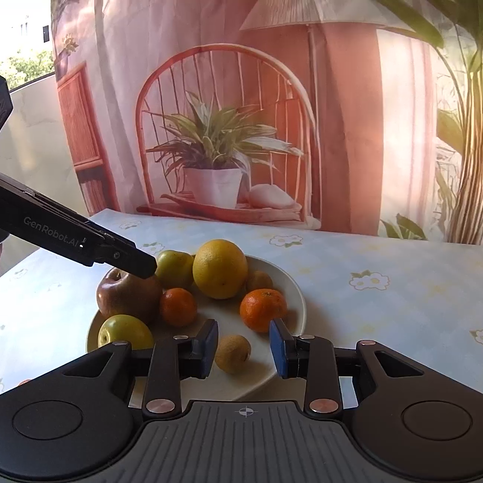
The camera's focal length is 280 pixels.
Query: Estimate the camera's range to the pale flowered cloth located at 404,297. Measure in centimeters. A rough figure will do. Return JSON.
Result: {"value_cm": 25}
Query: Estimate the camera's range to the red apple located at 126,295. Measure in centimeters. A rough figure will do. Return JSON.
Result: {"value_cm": 23}
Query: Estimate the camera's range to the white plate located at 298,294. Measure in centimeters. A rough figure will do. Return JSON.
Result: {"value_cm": 24}
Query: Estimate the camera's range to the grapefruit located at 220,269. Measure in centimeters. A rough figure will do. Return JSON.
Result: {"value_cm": 26}
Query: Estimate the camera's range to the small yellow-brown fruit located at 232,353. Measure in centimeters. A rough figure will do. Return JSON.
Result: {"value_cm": 20}
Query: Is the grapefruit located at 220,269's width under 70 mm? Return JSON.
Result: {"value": true}
